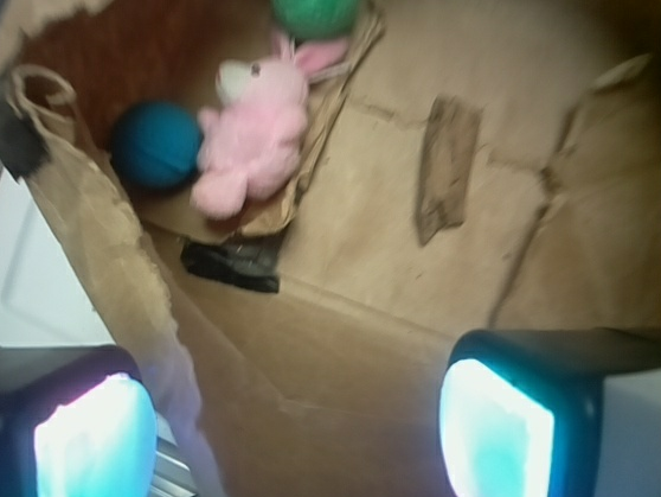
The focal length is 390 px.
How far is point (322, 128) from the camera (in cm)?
18.3
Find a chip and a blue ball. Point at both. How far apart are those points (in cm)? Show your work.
Chip: at (448, 170), depth ≈ 16.3 cm
Blue ball: at (155, 145), depth ≈ 16.5 cm
Gap across the image ≈ 12.4 cm
Depth gap = 16.5 − 16.3 = 0.2 cm
Straight-line distance = √(gap across the image² + depth gap²) = √(12.4² + 0.2²) = 12.4 cm
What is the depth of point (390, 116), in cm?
18.3
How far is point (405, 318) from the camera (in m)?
0.175
